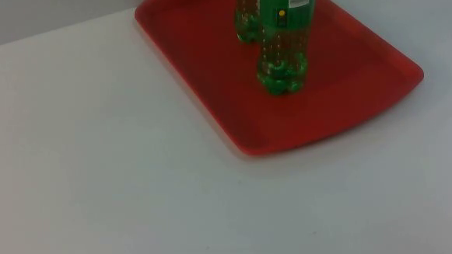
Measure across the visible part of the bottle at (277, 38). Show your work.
Physical size ≈ 5.4 cm
Edge pixels: (259, 38), (308, 39)
Size in the image = √((308 - 259)² + (39 - 38)²) = 49 px
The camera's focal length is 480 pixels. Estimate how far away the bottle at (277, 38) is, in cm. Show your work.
Depth = focal length · physical size / size in the image = 480 · 5.4 / 49 = 52.9 cm
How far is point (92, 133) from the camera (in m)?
0.564
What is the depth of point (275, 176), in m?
0.509
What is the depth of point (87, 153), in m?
0.543
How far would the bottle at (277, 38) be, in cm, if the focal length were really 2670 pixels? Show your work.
Depth = focal length · physical size / size in the image = 2670 · 5.4 / 49 = 294.2 cm
